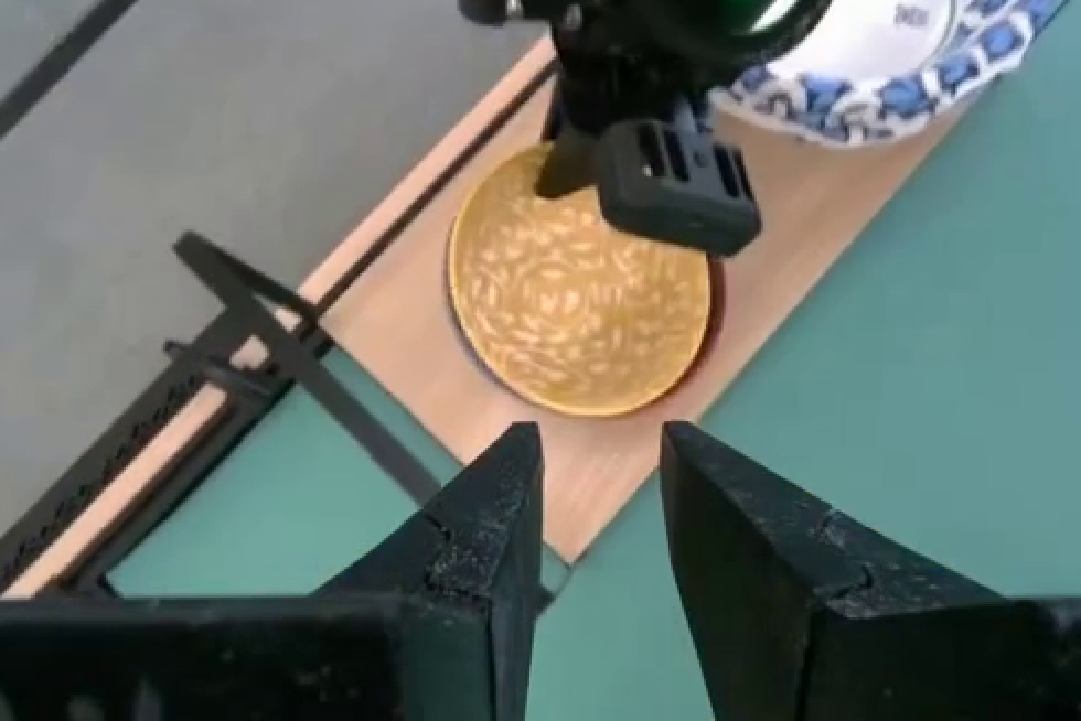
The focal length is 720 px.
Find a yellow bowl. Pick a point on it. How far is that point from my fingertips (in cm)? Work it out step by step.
Where the fingertips would meet: at (602, 456), depth ≈ 11.0 cm
Yellow bowl: at (581, 298), depth ≈ 34.3 cm
Ahead = object depth − fingertip depth = 34.3 − 11.0 = 23.3 cm
Right of the fingertips ≈ 1.1 cm
Down from the fingertips ≈ -3.5 cm
Distance = √(ahead² + right² + down²) = √(23.3² + 1.1² + (-3.5)²) = 23.6 cm
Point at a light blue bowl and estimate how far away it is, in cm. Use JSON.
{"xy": [835, 111], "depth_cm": 34.3}
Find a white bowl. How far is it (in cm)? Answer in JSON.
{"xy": [938, 14], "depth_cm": 37.8}
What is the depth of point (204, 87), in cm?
151.0
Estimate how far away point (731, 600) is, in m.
0.077
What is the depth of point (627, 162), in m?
0.226
